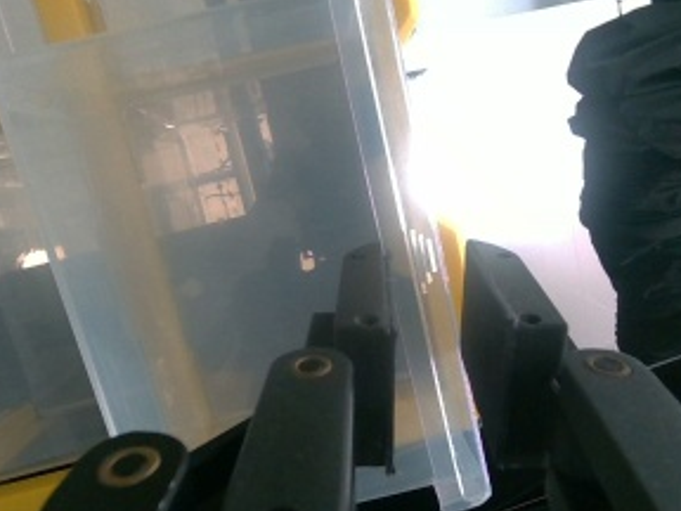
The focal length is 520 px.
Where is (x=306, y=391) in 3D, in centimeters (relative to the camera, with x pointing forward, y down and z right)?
(6.8, 1.8, -0.4)

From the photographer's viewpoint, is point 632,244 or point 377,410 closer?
point 377,410

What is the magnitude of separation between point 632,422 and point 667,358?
65.74 inches

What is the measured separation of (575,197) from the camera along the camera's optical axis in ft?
5.57

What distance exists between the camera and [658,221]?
1.36 meters

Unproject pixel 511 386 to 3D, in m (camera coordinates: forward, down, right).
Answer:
(0.074, 0.019, 0.025)

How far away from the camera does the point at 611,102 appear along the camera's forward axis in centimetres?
134.4

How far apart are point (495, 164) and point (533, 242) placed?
30.5 centimetres

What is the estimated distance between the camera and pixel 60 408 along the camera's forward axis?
0.599 feet

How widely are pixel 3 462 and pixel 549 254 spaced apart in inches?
70.60

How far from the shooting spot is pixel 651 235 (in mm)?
1375

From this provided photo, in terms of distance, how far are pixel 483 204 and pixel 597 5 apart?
29.11 inches

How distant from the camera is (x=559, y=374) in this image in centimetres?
7.1

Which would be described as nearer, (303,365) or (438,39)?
(303,365)

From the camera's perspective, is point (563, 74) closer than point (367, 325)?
No

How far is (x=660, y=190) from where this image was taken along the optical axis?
1327mm

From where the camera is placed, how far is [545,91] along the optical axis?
1676 millimetres

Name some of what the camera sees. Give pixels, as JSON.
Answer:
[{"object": "drawer", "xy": [235, 218]}]
